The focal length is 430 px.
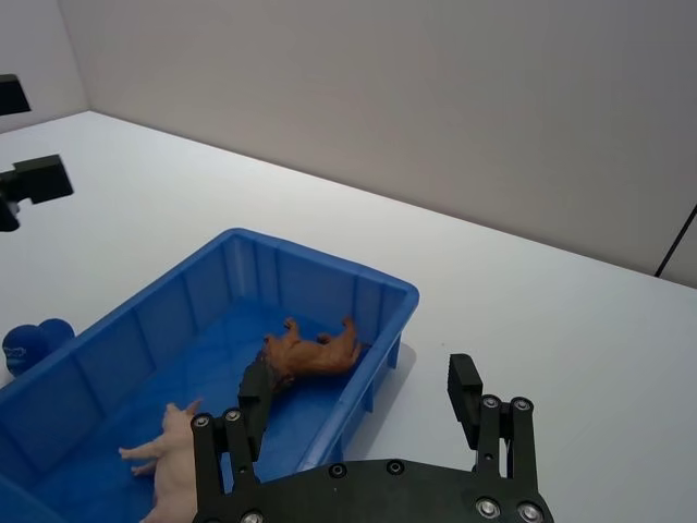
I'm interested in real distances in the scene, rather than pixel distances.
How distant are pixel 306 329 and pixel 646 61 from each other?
39.0cm

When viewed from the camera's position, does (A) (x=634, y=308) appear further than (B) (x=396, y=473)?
Yes

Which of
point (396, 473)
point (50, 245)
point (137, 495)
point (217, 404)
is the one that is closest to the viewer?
point (396, 473)

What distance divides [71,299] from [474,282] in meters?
0.40

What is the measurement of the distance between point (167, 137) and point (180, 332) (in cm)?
51.4

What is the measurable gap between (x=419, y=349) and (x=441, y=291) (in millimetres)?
85

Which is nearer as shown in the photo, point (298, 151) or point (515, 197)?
point (515, 197)

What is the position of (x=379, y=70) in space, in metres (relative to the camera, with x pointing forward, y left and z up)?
(0.517, -0.040, 0.232)

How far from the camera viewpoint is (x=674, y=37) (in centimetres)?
36.9

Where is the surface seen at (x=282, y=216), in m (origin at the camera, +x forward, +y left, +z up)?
(0.540, 0.081, 0.058)

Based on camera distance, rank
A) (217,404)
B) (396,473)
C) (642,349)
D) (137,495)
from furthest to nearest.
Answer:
1. (642,349)
2. (217,404)
3. (137,495)
4. (396,473)

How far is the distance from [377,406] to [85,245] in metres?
0.37

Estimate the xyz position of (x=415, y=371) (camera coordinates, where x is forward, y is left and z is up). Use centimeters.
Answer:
(34.8, -5.6, -8.9)

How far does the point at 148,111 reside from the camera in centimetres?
77.0

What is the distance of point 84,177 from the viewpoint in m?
0.61

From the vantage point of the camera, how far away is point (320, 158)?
0.63 metres

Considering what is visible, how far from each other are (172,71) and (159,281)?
0.51 meters

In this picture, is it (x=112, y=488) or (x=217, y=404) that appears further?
(x=217, y=404)

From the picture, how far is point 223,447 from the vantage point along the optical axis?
0.15 m

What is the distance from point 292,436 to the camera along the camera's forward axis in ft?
0.96

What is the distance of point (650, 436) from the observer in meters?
0.31

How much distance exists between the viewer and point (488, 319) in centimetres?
40.1

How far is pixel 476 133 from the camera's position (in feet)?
1.63
